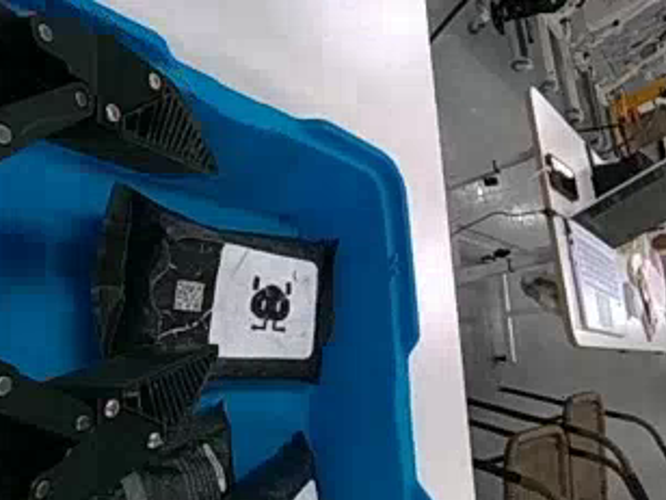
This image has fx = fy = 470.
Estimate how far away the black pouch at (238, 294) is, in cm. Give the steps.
Actual size ≈ 13.4 cm
Edge pixels: (98, 266), (331, 313)
Size in pixels = √((331 - 98)² + (313 - 266)²) = 238 px
Distance from the camera = focal length · actual size / size in pixels = 470 · 13.4 / 238 = 26.5 cm
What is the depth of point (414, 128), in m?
0.489
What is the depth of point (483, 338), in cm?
210.0
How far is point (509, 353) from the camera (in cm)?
212.5
